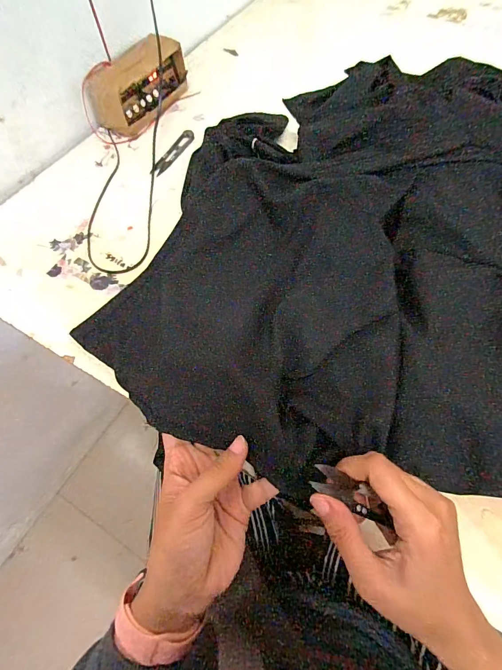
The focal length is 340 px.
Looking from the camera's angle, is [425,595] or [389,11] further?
[389,11]

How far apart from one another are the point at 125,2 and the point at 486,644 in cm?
95.6

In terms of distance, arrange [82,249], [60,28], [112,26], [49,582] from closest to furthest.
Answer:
[82,249], [60,28], [112,26], [49,582]

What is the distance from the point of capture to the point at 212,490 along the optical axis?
239mm

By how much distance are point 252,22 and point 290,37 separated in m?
0.11

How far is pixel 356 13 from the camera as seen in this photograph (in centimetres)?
81.0

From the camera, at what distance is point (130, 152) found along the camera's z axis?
1.940ft

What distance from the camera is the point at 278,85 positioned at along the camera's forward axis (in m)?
0.67

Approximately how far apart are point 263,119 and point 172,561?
608 millimetres

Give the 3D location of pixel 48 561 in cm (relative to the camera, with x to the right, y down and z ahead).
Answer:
(-62.2, 69.4, 105.0)

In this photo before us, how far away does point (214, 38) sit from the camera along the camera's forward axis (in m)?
0.74

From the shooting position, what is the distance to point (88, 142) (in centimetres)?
59.5

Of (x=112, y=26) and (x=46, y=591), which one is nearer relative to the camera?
(x=112, y=26)

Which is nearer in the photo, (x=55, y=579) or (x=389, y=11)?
(x=389, y=11)

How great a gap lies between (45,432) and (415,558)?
98.2 cm

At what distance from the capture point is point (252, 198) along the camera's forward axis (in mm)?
443

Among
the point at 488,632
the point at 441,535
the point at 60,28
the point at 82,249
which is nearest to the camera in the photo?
the point at 441,535

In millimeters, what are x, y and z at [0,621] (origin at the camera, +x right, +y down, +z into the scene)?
(-721, 825, 986)

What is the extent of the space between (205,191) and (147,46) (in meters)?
0.36

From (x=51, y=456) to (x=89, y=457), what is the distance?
0.12 m

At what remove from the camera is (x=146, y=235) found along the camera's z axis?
1.678ft

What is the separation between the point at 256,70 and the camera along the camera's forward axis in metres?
0.70

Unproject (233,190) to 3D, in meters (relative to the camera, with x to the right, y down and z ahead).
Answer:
(-0.022, -0.189, 0.447)
